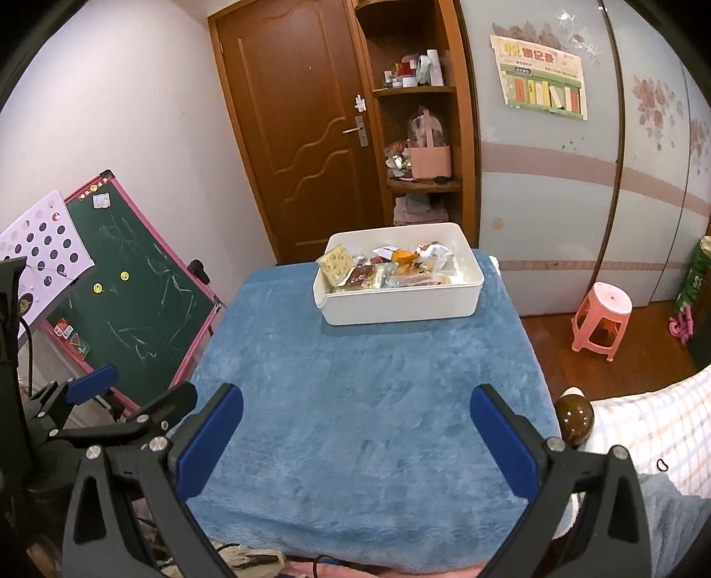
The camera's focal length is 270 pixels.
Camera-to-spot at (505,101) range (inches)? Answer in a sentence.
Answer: Measured from the camera, the spot at (505,101) is 25.7 inches away.
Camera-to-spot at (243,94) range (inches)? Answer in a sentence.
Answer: Measured from the camera, the spot at (243,94) is 47.7 inches away.
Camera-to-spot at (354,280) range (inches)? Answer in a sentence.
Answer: Measured from the camera, the spot at (354,280) is 21.4 inches away.
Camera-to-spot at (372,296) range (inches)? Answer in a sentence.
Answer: Measured from the camera, the spot at (372,296) is 18.7 inches away.
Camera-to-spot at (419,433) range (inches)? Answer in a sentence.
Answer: Measured from the camera, the spot at (419,433) is 13.7 inches away.
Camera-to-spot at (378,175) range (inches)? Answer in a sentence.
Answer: Measured from the camera, the spot at (378,175) is 60.1 inches away.
